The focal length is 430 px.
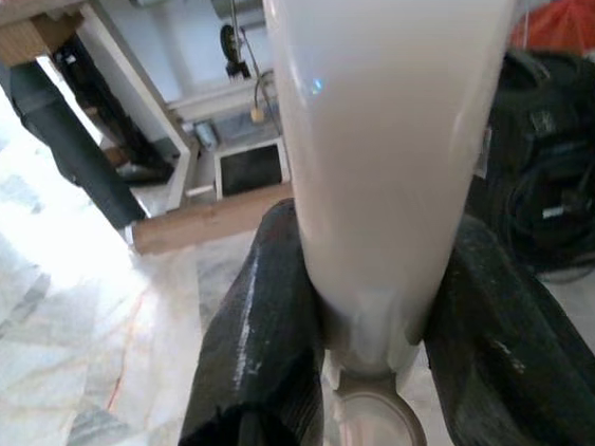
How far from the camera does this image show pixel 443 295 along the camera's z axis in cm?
6.6

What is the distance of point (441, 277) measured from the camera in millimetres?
65

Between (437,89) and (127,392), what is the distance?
1117mm

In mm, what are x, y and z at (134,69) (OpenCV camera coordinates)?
(-484, -458, 1298)

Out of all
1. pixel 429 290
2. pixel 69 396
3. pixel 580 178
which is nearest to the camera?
pixel 429 290

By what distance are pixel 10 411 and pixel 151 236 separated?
551 mm

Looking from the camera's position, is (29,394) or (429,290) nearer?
(429,290)

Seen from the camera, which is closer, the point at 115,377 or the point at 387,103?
the point at 387,103

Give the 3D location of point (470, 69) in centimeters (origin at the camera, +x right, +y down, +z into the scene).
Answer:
(3.2, -2.9, 7.8)

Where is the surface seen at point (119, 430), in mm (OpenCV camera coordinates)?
(-392, 460, 955)

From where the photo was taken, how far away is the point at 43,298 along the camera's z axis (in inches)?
53.07

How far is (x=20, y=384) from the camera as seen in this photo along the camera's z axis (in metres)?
1.129

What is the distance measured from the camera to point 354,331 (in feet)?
0.231

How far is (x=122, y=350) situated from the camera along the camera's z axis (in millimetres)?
1115

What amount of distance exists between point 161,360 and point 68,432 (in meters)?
0.245

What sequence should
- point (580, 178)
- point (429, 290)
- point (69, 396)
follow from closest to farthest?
point (429, 290)
point (580, 178)
point (69, 396)

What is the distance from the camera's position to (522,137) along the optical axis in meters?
0.764

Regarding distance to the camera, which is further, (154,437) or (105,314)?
(105,314)

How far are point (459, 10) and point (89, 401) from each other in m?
1.188

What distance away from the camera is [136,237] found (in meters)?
1.304

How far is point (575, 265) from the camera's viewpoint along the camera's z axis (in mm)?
857

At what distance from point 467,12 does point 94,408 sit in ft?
3.835

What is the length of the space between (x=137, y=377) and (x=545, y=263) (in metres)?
0.953
